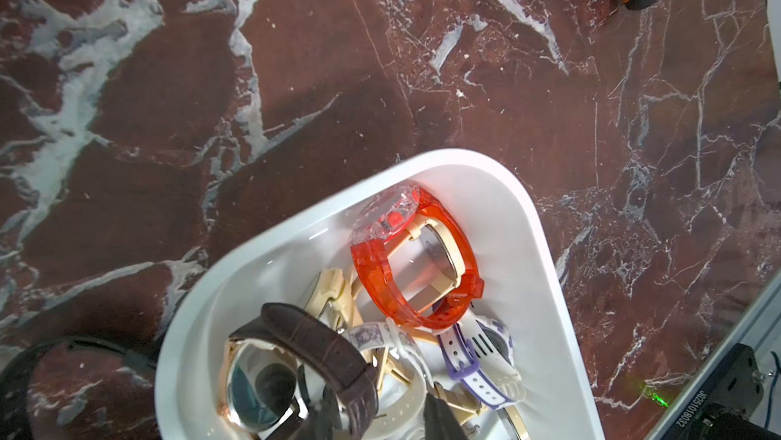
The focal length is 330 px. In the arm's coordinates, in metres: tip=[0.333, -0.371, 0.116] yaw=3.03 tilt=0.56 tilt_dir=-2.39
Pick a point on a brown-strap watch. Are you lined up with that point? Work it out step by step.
Brown-strap watch: at (286, 330)
Where the gripper would land: (347, 365)
Gap right in the picture ≈ -0.020 m
Gap up in the picture ≈ 0.011 m
Picture right, in the arm's axes = (cos(yaw), sin(yaw)) = (cos(3.03), sin(3.03)) = (-0.994, 0.111)
Picture up, in the arm's axes = (-sin(yaw), cos(yaw)) = (-0.111, -0.994)
Move = gap right · picture right + gap up · picture up = -0.020 · (-0.994, 0.111) + 0.011 · (-0.111, -0.994) = (0.019, -0.013) m
New position = tip + move = (0.333, -0.371) + (0.019, -0.013) = (0.352, -0.384) m
Distance to move = √(0.019² + (-0.013)²) = 0.023 m
Lined up (within 0.02 m)? 0.023 ≥ 0.02, so no
